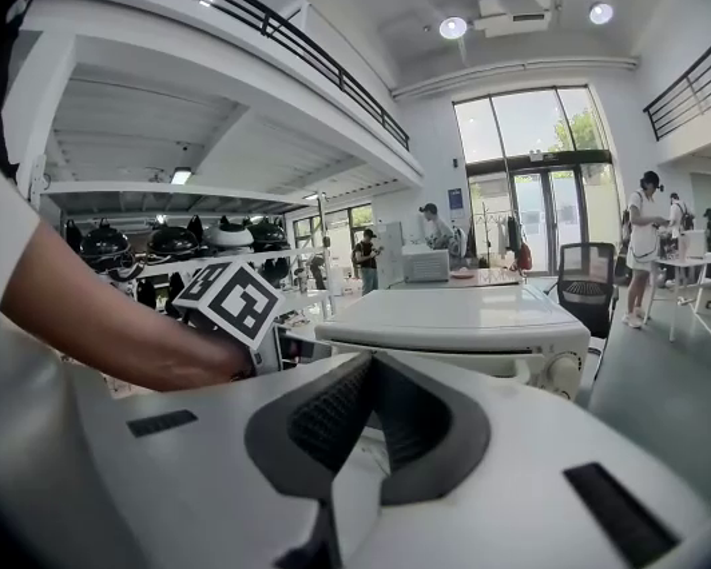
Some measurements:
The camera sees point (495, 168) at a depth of 3.3 m.
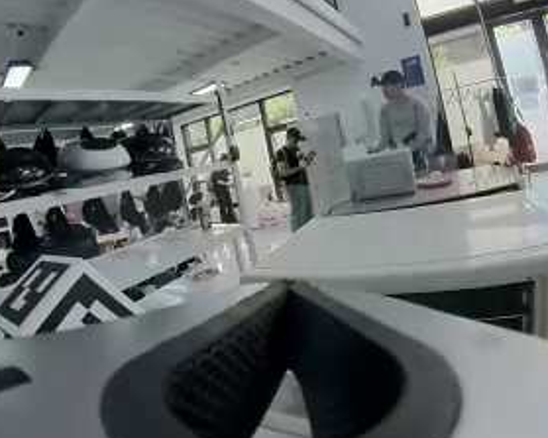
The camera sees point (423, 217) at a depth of 0.5 m.
